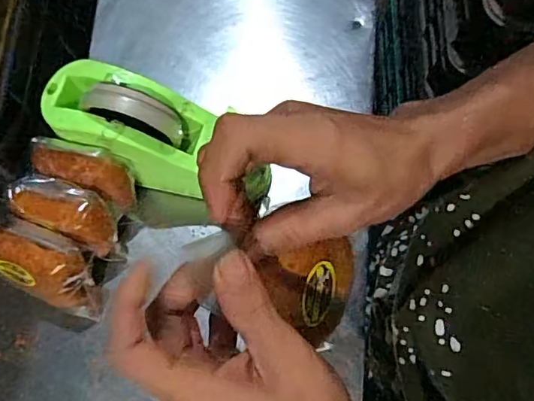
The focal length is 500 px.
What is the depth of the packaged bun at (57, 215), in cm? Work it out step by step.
Endpoints: (10, 185), (118, 237)
Real size ≈ 11.2 cm
Size in the image = √((118 - 10)² + (237 - 185)²) = 120 px
Distance from the camera = focal length · real size / size in the image = 500 · 11.2 / 120 = 46.7 cm
